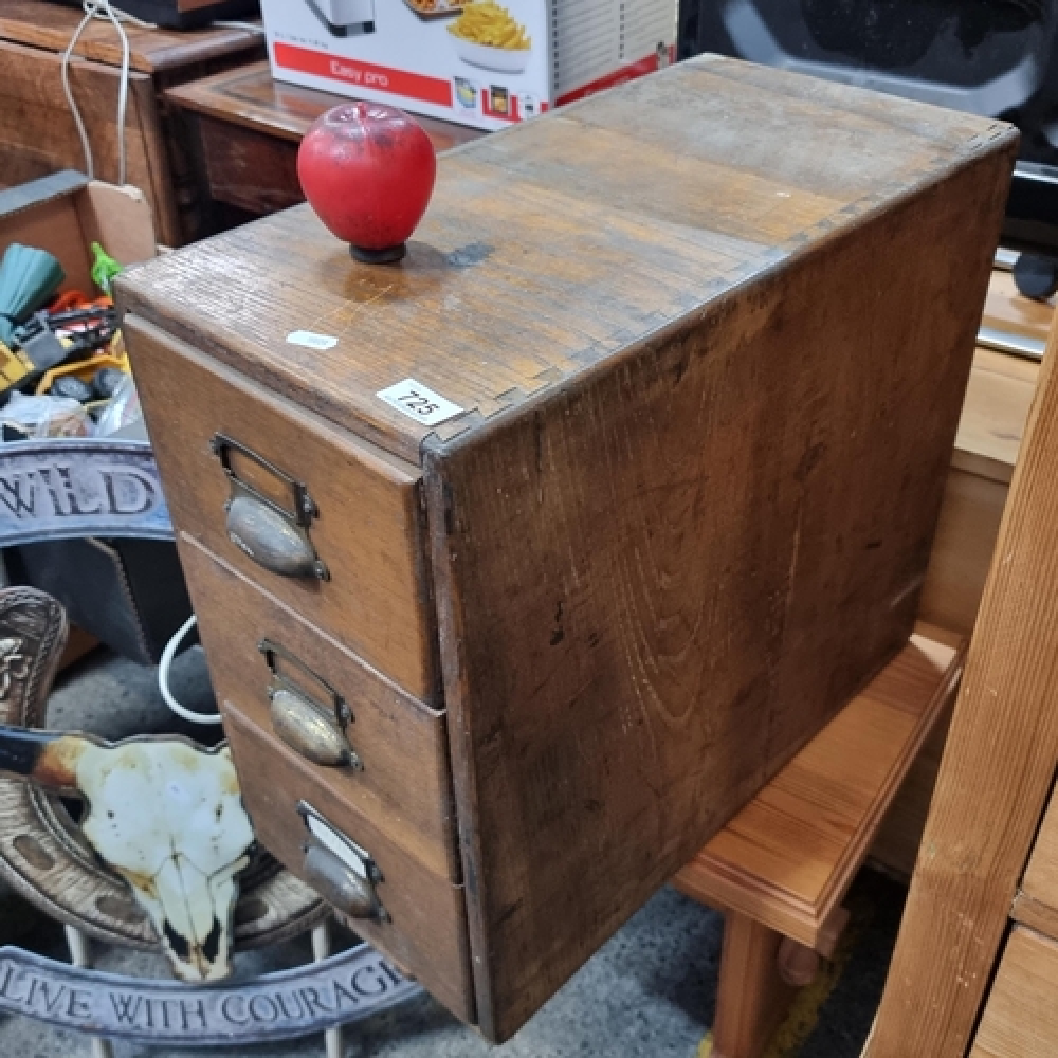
The camera is separated from the red apple by 37.6 inches.
The depth at pixel (x=1010, y=322) is 54.8 inches.
The distance between the lens and pixel (x=199, y=436) is 40.3 inches.
